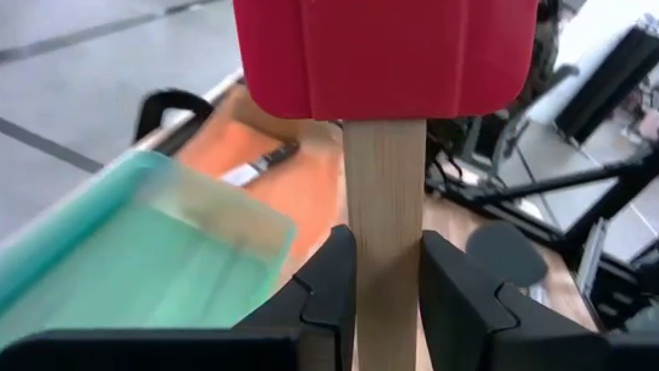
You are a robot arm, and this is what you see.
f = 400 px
When the point at (655, 109) and the point at (625, 183) are compared by distance to the camera, the closer is the point at (625, 183).
The range from the camera to the point at (197, 206) is 44 centimeters.
Looking through the camera, the point at (76, 5) is about 265 centimeters away.
Along the camera's viewing axis, the point at (602, 313) is 89 centimeters out.
The actual distance between the point at (625, 183) and the point at (76, 5) is close to 316 centimeters.
The distance from the camera to the point at (158, 94) is 57 centimeters.
distance from the point at (158, 94) to the point at (197, 206) is roughly 22 centimeters
